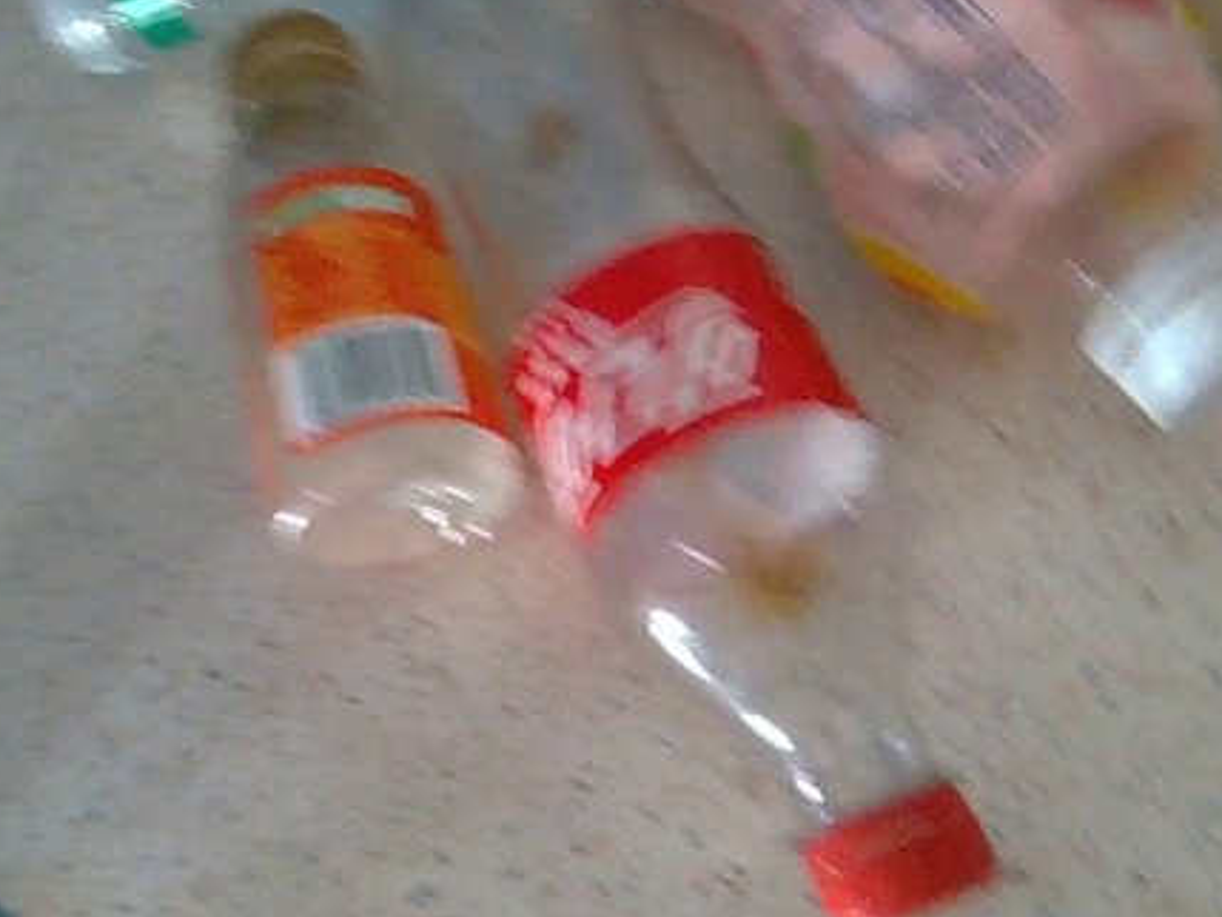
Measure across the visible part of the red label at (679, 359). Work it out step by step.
Physical size ≈ 5.6 cm
Opposite edges: (527, 427), (796, 309)
Apparent size = √((796 - 527)² + (427 - 309)²) = 294 px
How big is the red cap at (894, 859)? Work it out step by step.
Physical size ≈ 2.9 cm
Opposite edges: (821, 893), (979, 821)
Apparent size = √((979 - 821)² + (893 - 821)²) = 174 px
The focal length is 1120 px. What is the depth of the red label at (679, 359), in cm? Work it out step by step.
Depth = focal length × physical size / apparent size = 1120 × 5.6 / 294 = 21.3 cm
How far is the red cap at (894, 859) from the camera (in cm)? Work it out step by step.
Depth = focal length × physical size / apparent size = 1120 × 2.9 / 174 = 18.7 cm
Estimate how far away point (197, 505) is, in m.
0.32
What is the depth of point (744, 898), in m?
0.23
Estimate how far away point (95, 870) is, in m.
0.30
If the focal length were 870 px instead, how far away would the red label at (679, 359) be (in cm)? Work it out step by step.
Depth = focal length × physical size / apparent size = 870 × 5.6 / 294 = 16.6 cm
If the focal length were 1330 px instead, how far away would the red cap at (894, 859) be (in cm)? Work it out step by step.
Depth = focal length × physical size / apparent size = 1330 × 2.9 / 174 = 22.2 cm
